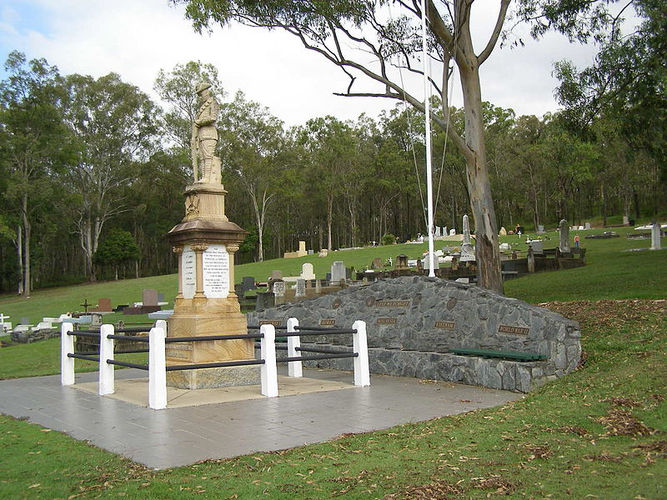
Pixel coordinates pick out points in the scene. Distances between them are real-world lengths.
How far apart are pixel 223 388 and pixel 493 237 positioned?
8881 mm

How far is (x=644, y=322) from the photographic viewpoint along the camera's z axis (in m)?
12.2

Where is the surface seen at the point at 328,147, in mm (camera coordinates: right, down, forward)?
(-583, -10981, 69312)

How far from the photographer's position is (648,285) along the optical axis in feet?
59.5

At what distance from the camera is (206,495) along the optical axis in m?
5.11

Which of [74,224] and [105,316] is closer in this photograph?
[105,316]

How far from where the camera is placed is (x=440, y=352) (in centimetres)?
1209

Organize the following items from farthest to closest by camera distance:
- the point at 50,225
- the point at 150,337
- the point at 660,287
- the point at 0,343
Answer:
the point at 50,225, the point at 0,343, the point at 660,287, the point at 150,337

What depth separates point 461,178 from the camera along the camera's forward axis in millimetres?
71188

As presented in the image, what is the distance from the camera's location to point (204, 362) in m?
11.3

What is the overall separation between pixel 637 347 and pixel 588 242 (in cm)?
3639

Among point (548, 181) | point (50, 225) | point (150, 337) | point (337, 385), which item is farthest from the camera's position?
point (548, 181)

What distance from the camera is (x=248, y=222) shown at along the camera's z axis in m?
77.9

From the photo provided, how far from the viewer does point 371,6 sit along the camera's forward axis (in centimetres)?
1925

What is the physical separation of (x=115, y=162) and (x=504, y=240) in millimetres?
36903

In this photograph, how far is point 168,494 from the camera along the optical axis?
16.9 ft

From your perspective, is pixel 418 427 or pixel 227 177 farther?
pixel 227 177

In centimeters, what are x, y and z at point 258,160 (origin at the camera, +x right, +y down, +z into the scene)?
(-725, -861, 6194)

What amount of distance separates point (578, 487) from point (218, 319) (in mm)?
7861

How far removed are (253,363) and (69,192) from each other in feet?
188

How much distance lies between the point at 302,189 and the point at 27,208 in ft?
92.8

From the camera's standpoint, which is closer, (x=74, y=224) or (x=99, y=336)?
(x=99, y=336)

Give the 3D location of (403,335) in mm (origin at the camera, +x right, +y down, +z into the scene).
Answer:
(1498, 1817, 13703)
